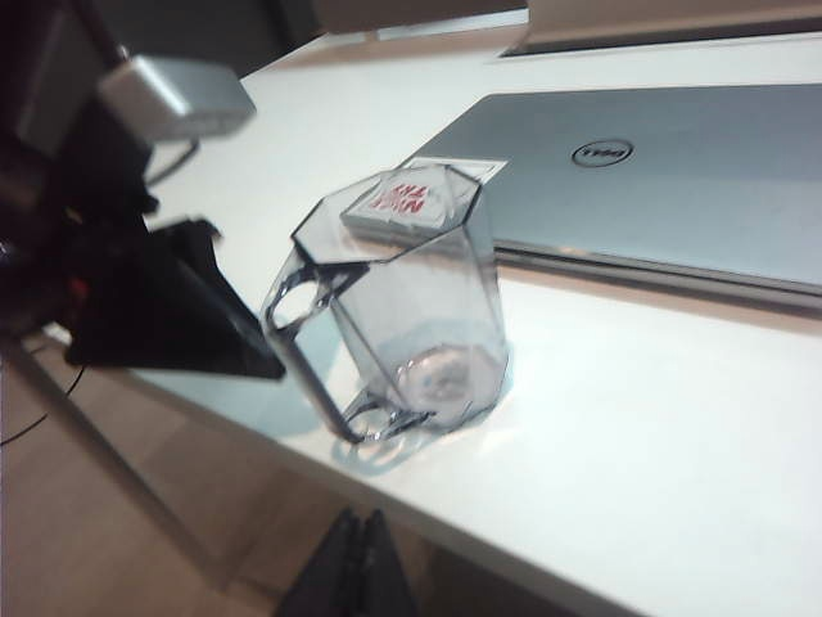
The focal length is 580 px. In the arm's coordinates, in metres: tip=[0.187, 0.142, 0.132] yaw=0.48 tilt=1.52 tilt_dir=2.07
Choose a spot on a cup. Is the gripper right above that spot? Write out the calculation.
Cup: pixel (405, 309)
Going straight down, the gripper lands: below the image
Offset right in the image ≈ -0.010 m
Offset up in the image ≈ 0.127 m
Image right, in the arm's axes = (cos(yaw), sin(yaw)) = (cos(0.48), sin(0.48)) = (0.887, 0.462)
Image up, in the arm's axes = (-sin(yaw), cos(yaw)) = (-0.462, 0.887)
Move = offset right × image right + offset up × image up = -0.010 × (0.887, 0.462) + 0.127 × (-0.462, 0.887) = (-0.068, 0.108) m
New position = tip + move = (0.187, 0.142) + (-0.068, 0.108) = (0.119, 0.250) m
Distance to move = √((-0.068)² + 0.108²) = 0.128 m
Lined up (within 0.02 m)? 0.128 ≥ 0.02, so no
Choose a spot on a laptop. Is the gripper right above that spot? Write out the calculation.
Laptop: pixel (668, 179)
Going straight down, the gripper lands: below the image
Offset right in the image ≈ 0.137 m
Offset up in the image ≈ 0.280 m
Image right, in the arm's axes = (cos(yaw), sin(yaw)) = (cos(0.48), sin(0.48)) = (0.887, 0.462)
Image up, in the arm's axes = (-sin(yaw), cos(yaw)) = (-0.462, 0.887)
Move = offset right × image right + offset up × image up = 0.137 × (0.887, 0.462) + 0.280 × (-0.462, 0.887) = (-0.008, 0.312) m
New position = tip + move = (0.187, 0.142) + (-0.008, 0.312) = (0.179, 0.454) m
Distance to move = √((-0.008)² + 0.312²) = 0.312 m
Lined up (within 0.02 m)? 0.312 ≥ 0.02, so no
